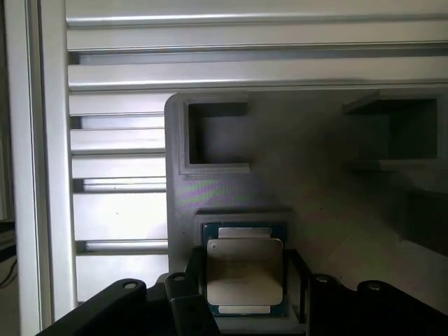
What's the camera depth reading for the small flat square cpu at (244, 275) (meters)? No need to be exact. Answer in JSON. -> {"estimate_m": 0.15}
Estimate how far from the lens the point at (203, 127) is. [meters] No need to be exact. Answer in JSON. -> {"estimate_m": 0.16}
The point at (105, 45) — depth (meters)? No need to be exact. Answer in JSON. -> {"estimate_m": 0.17}
Distance from the small flat square cpu at (244, 275) to the point at (221, 120) (meters)? No need to be exact. Answer in JSON. -> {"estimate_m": 0.09}
From where this photo was taken, how far away is the point at (36, 201) (meters)? No need to be exact. Answer in JSON. -> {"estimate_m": 0.17}
If you measured straight from the point at (105, 45) to the point at (289, 164) with a ruler, what would you get (meters)? No need to be exact. Answer in JSON. -> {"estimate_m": 0.13}
From the camera's point of view, is the point at (289, 164) more than 0.07 meters away? Answer in JSON. -> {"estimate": true}
